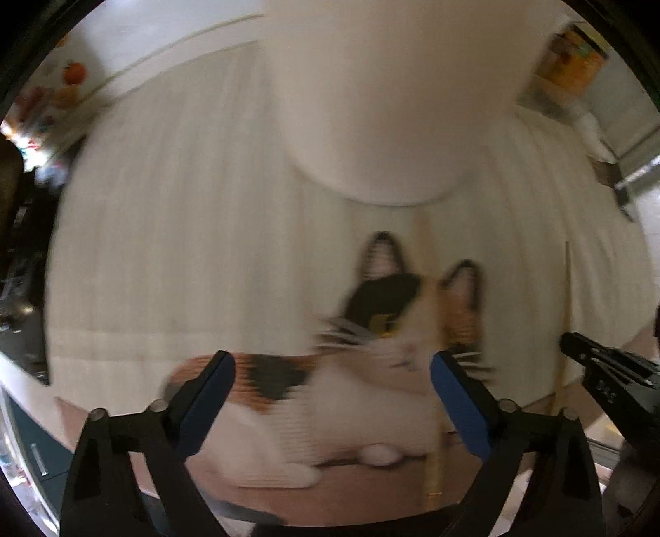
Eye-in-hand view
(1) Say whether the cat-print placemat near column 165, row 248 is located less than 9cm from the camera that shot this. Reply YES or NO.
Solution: NO
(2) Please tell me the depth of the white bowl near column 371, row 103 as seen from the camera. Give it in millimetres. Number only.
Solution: 87
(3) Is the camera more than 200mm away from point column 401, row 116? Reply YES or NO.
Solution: NO
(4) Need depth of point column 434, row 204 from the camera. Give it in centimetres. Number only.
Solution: 17.8
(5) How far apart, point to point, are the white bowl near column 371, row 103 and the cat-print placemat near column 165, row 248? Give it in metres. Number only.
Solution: 0.187
